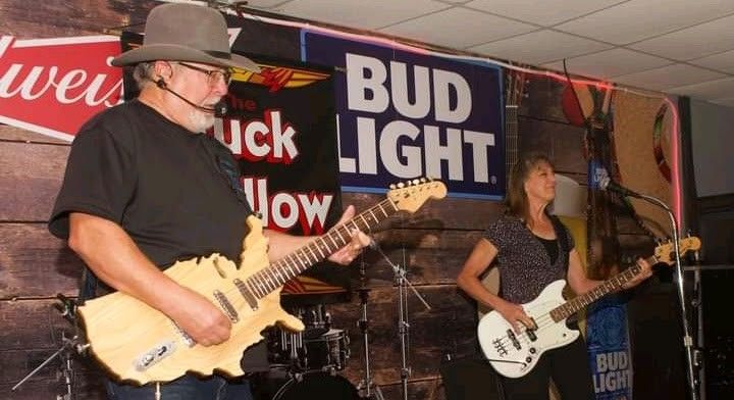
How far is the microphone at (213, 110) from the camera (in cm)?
264.8
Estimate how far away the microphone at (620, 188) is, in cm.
456.2
